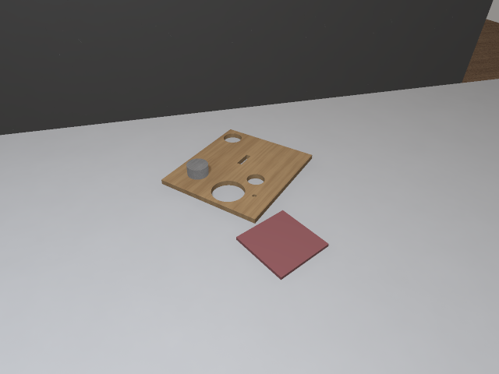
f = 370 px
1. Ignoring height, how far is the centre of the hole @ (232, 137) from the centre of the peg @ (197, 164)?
About 12 cm.
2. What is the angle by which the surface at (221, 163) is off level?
About 0°.
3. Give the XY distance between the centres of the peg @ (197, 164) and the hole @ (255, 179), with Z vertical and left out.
About 9 cm.
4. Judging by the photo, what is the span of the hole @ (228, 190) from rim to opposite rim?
About 5 cm.
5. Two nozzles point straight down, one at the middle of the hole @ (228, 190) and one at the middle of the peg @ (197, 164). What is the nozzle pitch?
About 7 cm.
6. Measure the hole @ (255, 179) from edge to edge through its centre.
About 3 cm.
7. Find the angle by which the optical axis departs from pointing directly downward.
About 52°.
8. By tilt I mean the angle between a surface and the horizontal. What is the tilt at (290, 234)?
About 0°.
